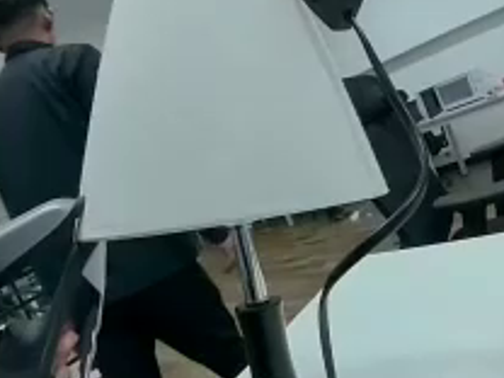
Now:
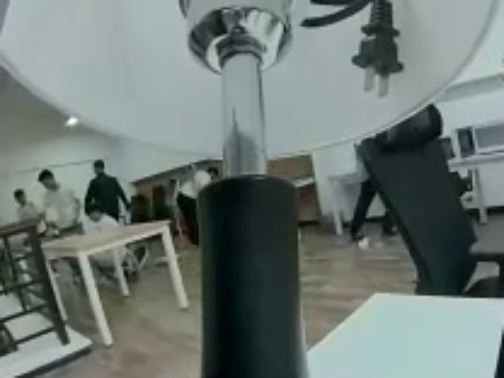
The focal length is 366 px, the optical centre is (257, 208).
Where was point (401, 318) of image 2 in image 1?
[371, 272]
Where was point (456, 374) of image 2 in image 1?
[411, 303]
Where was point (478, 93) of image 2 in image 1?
[436, 51]
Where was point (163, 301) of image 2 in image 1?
hidden
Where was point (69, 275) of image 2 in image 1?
hidden
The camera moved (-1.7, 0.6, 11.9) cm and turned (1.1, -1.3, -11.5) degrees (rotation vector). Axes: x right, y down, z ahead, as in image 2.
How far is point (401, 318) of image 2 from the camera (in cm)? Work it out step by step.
Match in image 1: (371, 272)
Lens distortion: too large to triangulate
Estimated depth ≈ 46.7 cm
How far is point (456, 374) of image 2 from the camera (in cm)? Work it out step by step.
Match in image 1: (411, 303)
Lens distortion: too large to triangulate
Estimated depth ≈ 31.8 cm
